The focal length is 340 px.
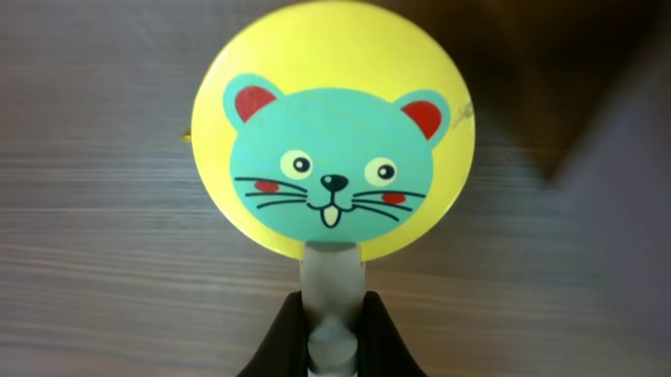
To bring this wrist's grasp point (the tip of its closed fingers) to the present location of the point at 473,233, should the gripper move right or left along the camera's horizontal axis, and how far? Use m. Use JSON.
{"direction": "right", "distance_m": 0.063}

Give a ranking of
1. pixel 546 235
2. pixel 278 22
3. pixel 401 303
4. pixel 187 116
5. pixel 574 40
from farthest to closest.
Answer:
pixel 401 303 > pixel 546 235 > pixel 187 116 > pixel 574 40 > pixel 278 22

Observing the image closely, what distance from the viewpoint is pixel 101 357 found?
24.3 cm

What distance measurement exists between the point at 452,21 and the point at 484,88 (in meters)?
0.025

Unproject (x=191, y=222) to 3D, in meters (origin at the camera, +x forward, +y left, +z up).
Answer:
(0.157, 0.067, -0.015)

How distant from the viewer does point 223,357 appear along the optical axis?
233 millimetres

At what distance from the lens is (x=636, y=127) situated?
0.119 m

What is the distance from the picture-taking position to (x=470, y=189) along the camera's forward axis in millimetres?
138

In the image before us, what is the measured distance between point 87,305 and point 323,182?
0.681 ft

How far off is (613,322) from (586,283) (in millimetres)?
43

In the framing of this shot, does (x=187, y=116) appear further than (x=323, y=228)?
Yes

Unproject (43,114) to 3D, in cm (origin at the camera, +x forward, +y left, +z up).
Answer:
(12.7, 11.1, 2.8)

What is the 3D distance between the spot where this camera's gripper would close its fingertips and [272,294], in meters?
0.102

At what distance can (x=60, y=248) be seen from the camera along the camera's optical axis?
0.173 meters

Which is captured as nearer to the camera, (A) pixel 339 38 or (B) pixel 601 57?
(A) pixel 339 38

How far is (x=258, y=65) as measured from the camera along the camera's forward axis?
64mm

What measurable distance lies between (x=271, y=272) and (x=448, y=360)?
0.444 feet

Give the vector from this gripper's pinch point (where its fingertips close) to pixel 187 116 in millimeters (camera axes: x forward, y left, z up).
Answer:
(30, 54, 60)

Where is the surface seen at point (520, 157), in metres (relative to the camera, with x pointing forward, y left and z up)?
(0.129, -0.070, 0.012)

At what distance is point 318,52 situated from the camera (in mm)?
62

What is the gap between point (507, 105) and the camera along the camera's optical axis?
11.6cm

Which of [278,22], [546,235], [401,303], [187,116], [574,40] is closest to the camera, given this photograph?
[278,22]

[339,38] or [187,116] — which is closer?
[339,38]

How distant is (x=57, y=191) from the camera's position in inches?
5.90

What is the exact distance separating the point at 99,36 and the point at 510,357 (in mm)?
268

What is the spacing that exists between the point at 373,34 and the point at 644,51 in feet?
0.325

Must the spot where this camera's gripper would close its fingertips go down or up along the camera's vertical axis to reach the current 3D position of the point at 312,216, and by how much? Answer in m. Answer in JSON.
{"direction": "up", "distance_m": 0.027}
